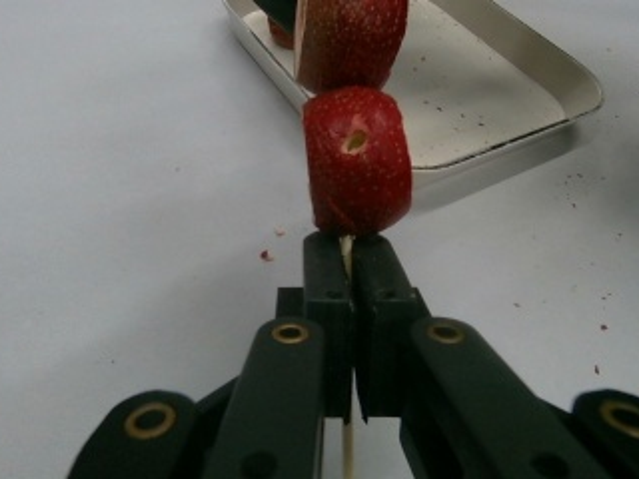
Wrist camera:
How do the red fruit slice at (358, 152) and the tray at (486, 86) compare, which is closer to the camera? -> the red fruit slice
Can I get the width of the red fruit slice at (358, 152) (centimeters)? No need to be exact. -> approximately 2 centimeters
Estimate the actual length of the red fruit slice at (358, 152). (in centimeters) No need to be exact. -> approximately 3 centimeters
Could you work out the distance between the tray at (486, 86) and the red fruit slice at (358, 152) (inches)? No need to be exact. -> approximately 7 inches
